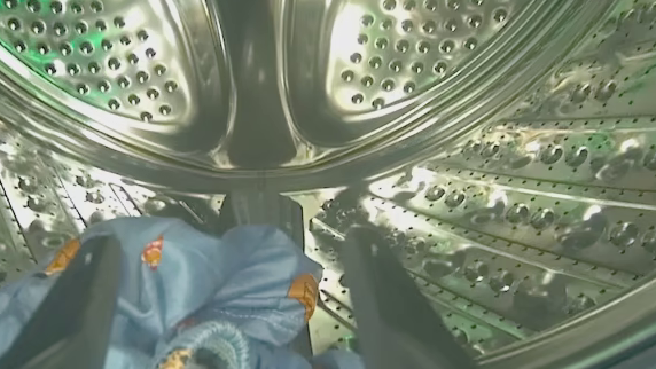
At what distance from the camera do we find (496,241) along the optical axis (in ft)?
1.15

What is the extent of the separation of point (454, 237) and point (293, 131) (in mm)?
148

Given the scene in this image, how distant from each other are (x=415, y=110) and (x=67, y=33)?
0.27 meters

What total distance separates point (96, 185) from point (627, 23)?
0.36m

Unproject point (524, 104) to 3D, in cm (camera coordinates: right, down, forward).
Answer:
(13.2, -5.4, 40.4)

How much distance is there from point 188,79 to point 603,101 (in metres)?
0.27

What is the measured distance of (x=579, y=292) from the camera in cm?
29.9

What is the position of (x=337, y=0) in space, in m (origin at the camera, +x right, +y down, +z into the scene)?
(0.006, -0.125, 0.386)

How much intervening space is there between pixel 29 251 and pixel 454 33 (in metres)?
0.33

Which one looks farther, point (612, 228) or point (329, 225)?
point (329, 225)

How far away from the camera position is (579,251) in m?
0.32

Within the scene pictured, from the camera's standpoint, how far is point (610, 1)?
0.37 metres

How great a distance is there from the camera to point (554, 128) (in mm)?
372

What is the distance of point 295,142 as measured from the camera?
1.460 feet

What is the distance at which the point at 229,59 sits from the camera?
40.1cm

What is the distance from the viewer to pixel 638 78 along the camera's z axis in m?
0.34

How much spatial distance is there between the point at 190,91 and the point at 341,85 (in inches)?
4.47

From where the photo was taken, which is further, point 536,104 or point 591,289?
point 536,104

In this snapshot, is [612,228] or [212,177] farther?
[212,177]

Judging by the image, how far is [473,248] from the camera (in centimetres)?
35.5

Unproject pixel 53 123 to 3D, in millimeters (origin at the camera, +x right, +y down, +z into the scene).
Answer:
(-210, -47, 407)
